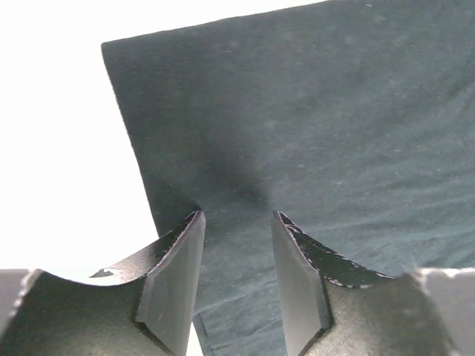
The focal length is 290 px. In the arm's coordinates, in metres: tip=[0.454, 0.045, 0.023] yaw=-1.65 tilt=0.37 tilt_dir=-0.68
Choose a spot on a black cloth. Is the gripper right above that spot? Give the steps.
Black cloth: pixel (323, 113)
Where the gripper would land: (230, 205)
Error right in the picture ≈ 0.045 m
Error up in the picture ≈ 0.050 m
Picture right, in the arm's axes = (cos(yaw), sin(yaw)) = (cos(-1.65), sin(-1.65)) = (-0.079, -0.997)
Picture up, in the arm's axes = (-sin(yaw), cos(yaw)) = (0.997, -0.079)
Move = error right * picture right + error up * picture up = 0.045 * (-0.079, -0.997) + 0.050 * (0.997, -0.079) = (0.046, -0.049) m
New position = tip + move = (0.454, 0.045) + (0.046, -0.049) = (0.500, -0.004) m
Length of the move = sqrt(0.046^2 + (-0.049)^2) = 0.067 m
Lined up (within 0.02 m)? 0.067 >= 0.02, so no
